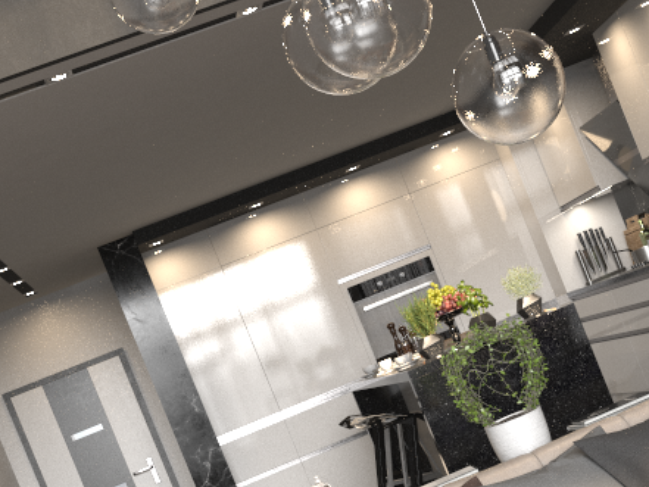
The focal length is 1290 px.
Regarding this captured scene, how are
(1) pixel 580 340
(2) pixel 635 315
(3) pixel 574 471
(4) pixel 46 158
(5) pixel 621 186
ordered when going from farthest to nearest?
(5) pixel 621 186, (2) pixel 635 315, (1) pixel 580 340, (4) pixel 46 158, (3) pixel 574 471

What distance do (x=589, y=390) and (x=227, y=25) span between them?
8.48ft

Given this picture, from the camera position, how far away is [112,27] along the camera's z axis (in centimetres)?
460

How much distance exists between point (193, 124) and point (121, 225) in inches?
86.6

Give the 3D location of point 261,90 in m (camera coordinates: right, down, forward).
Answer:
(-0.29, -0.72, 6.23)

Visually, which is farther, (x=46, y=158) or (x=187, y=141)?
(x=187, y=141)

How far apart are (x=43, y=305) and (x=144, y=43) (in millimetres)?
5731

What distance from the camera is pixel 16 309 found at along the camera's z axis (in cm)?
1015

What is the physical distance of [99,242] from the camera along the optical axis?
870cm

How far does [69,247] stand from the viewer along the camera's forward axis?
8469mm

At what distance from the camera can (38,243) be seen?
310 inches

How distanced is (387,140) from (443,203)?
0.75 m

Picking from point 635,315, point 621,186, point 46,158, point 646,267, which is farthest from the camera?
point 621,186

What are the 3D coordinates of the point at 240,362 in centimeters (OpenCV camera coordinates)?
(-60, 86, 921)

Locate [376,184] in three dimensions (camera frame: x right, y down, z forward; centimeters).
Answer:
(38, -42, 949)

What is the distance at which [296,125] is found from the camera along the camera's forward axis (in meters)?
7.44

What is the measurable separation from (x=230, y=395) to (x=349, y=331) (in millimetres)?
970

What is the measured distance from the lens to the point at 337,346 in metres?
9.30

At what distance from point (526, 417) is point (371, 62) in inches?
93.0

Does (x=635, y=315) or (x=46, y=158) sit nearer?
(x=46, y=158)

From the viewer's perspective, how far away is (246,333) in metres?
9.24

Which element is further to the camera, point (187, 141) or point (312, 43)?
point (187, 141)

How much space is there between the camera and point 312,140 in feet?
26.6
